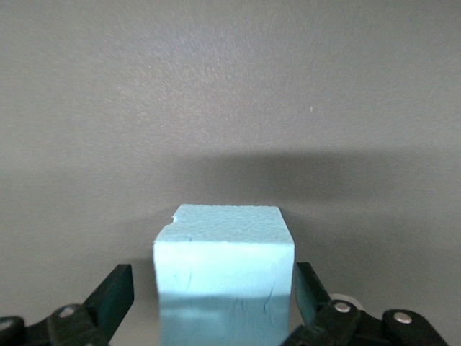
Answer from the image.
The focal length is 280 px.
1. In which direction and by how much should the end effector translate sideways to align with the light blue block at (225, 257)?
Right by 0.007 metres.
